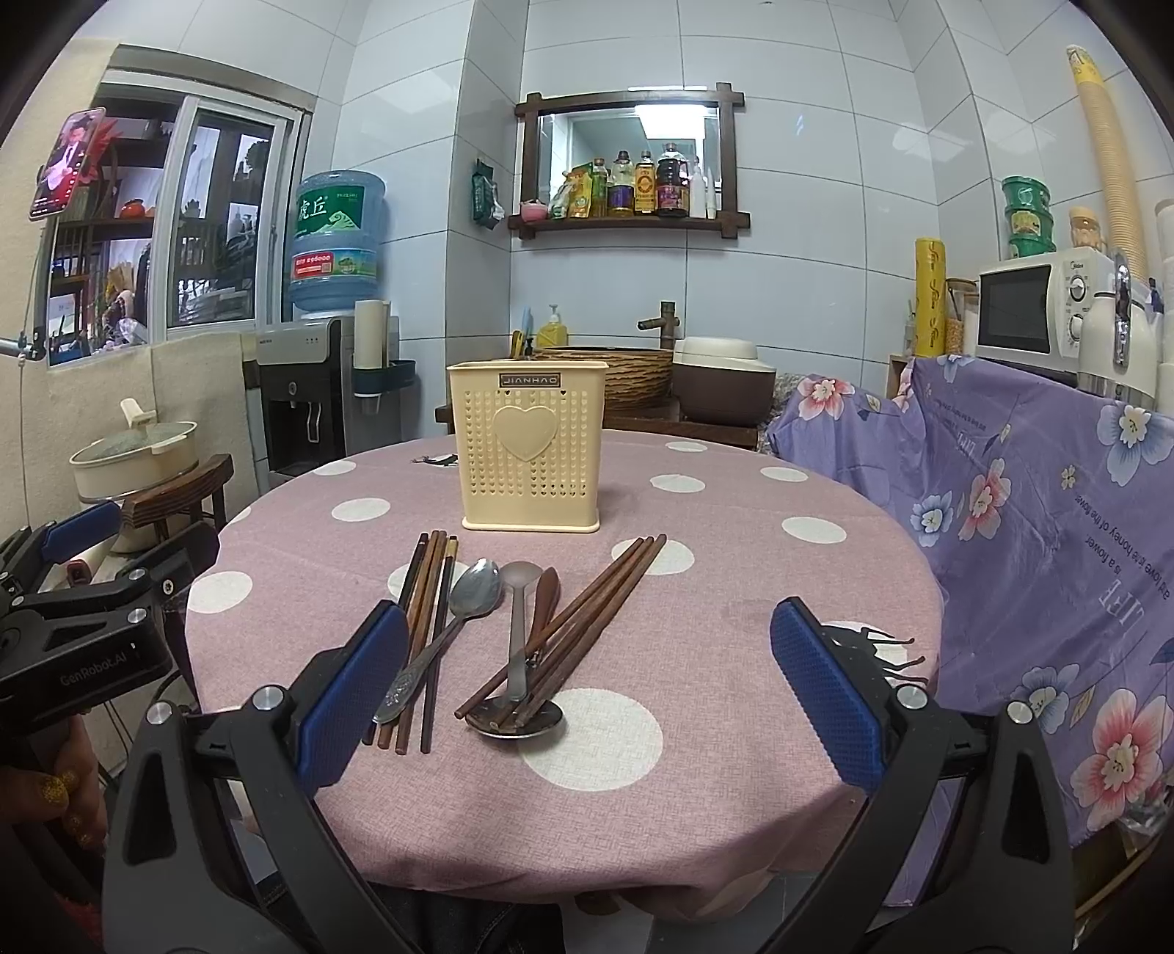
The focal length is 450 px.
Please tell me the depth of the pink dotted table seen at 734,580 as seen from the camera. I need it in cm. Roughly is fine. Roughly 34 cm.
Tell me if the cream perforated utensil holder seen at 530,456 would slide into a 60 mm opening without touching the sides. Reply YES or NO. NO
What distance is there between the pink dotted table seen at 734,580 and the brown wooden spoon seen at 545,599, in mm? About 153 mm apart.
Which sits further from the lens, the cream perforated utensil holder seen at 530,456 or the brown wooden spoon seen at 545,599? I think the cream perforated utensil holder.
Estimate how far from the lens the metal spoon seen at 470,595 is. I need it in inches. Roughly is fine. The metal spoon seen at 470,595 sits about 12 in away.
